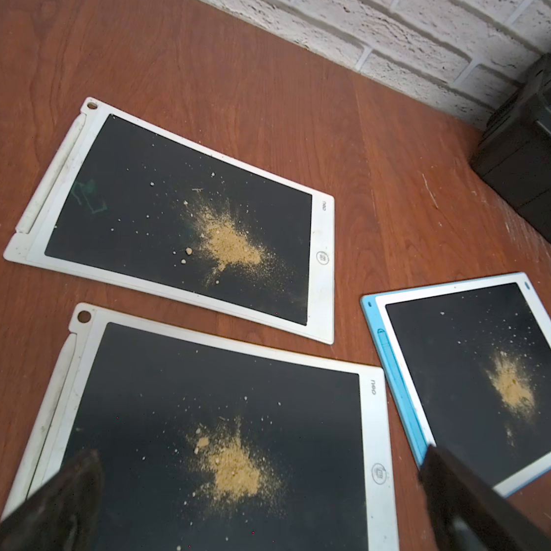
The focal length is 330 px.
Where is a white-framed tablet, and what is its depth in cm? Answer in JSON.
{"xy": [148, 214], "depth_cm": 27.1}
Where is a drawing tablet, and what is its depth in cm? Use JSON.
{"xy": [487, 389], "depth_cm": 33.3}
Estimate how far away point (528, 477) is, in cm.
30.8
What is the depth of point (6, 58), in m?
0.282
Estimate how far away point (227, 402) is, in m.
0.236
